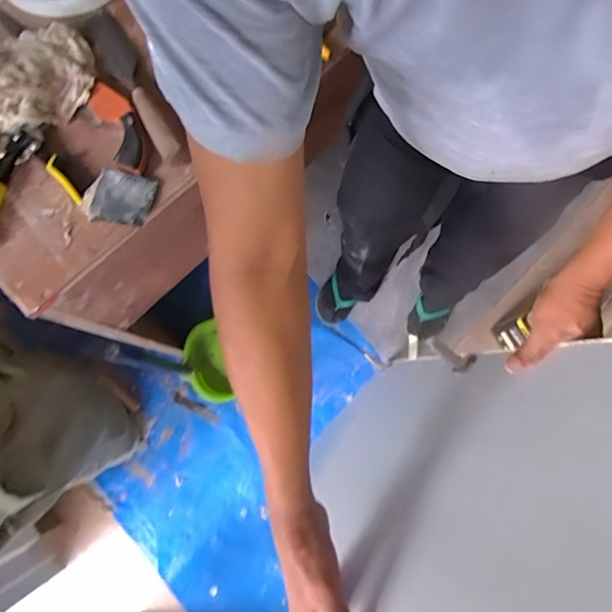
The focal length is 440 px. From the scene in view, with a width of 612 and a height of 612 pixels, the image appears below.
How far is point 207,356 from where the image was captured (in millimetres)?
1323

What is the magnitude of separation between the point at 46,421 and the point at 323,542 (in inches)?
32.14

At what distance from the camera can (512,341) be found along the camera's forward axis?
1.25 m

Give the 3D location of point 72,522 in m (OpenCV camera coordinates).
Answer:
(-0.603, 0.550, 1.255)

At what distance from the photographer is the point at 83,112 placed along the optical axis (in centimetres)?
62.7

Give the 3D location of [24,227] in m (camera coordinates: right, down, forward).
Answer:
(-0.380, -0.110, 0.606)

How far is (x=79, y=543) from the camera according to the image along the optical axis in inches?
49.99

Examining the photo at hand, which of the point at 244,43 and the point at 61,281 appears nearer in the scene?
the point at 244,43

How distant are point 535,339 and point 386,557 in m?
0.27

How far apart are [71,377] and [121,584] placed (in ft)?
1.93

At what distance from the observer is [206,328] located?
133.7 centimetres

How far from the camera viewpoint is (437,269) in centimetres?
135.4

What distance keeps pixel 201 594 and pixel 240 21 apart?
4.523 ft

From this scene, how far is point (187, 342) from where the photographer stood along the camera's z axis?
129.9 cm

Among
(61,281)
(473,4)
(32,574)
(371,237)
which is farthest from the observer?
(32,574)

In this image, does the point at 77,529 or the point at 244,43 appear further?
the point at 77,529

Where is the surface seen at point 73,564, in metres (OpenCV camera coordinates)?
(-0.615, 0.676, 1.304)

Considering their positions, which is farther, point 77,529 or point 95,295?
point 77,529

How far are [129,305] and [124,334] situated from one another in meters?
0.13

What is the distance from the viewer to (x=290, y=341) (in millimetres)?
389

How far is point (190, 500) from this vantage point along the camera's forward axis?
127.8 centimetres

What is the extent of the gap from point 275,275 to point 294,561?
0.26 m

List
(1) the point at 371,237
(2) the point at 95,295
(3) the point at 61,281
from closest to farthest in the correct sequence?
(3) the point at 61,281 < (2) the point at 95,295 < (1) the point at 371,237
